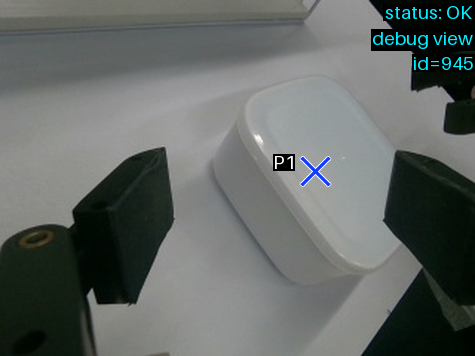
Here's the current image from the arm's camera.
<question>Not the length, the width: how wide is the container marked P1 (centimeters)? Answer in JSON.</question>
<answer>{"estimate_cm": 11.8}</answer>
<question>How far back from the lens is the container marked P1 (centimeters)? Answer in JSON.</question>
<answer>{"estimate_cm": 18.4}</answer>
